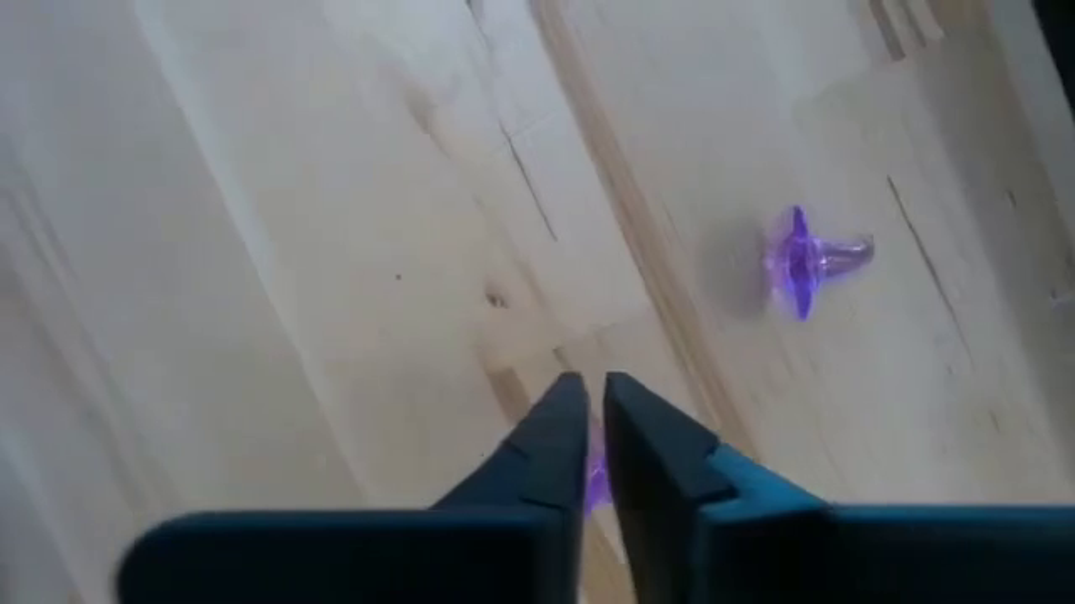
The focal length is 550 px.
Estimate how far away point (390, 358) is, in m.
0.14
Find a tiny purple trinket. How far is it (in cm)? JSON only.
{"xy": [808, 259], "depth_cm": 12.3}
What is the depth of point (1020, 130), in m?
0.12
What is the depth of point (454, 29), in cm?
12.6
